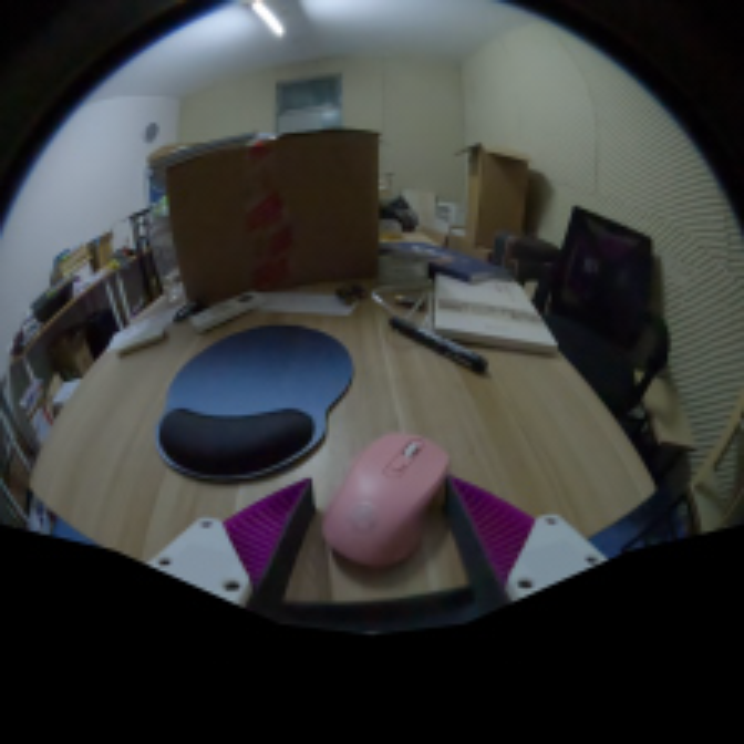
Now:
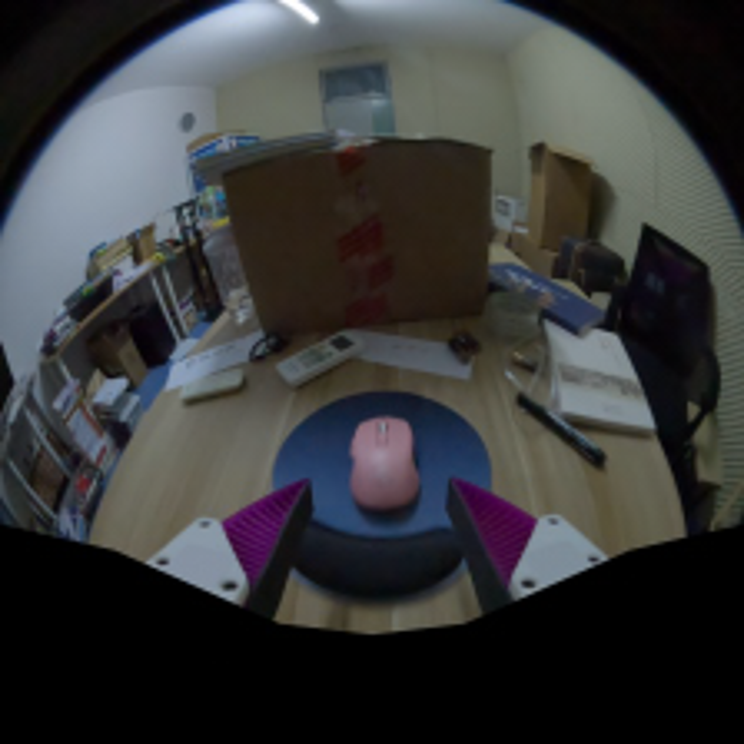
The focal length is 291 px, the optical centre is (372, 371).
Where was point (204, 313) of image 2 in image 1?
hidden
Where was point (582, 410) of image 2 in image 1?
[459, 327]
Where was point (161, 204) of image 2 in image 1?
[119, 213]
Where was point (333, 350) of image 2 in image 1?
[236, 303]
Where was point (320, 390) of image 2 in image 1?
[221, 332]
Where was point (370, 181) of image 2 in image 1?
[273, 165]
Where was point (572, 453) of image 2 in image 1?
[446, 362]
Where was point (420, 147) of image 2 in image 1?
[314, 136]
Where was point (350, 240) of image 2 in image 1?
[256, 214]
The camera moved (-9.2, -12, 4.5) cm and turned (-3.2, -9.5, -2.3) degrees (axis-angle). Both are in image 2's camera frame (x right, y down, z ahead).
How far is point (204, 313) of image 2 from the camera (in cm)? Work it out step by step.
Same point in image 1: hidden, so can't triangulate
Depth ≈ 251.3 cm
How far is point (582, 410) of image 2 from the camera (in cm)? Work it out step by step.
Same point in image 1: (459, 327)
Lens distortion: too large to triangulate
Depth ≈ 29.1 cm
